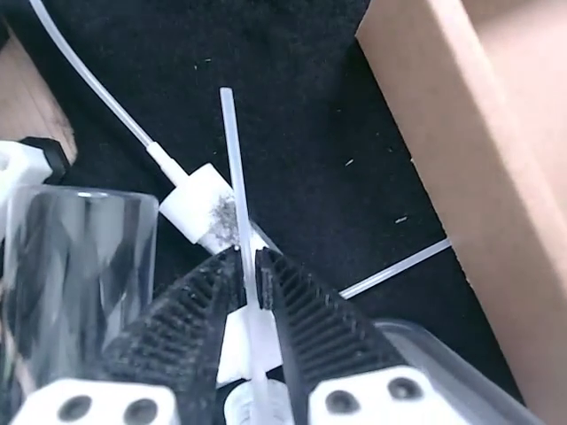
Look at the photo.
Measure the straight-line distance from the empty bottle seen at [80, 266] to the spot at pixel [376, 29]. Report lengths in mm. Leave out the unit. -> 118
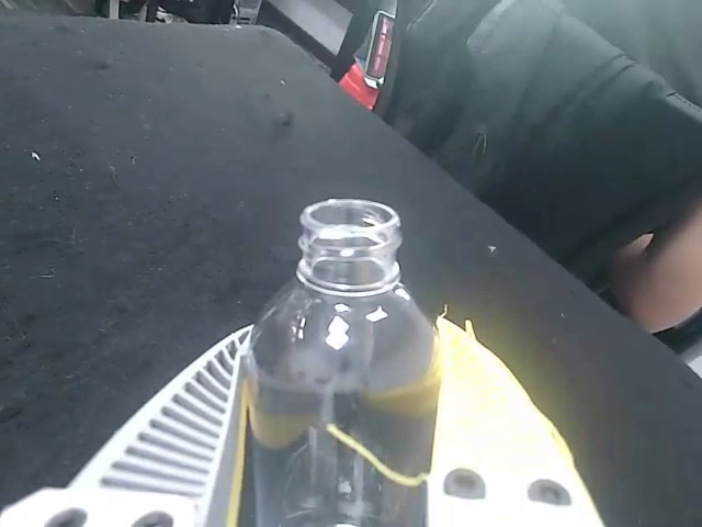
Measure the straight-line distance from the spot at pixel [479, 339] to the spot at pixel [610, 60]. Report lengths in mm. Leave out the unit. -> 353
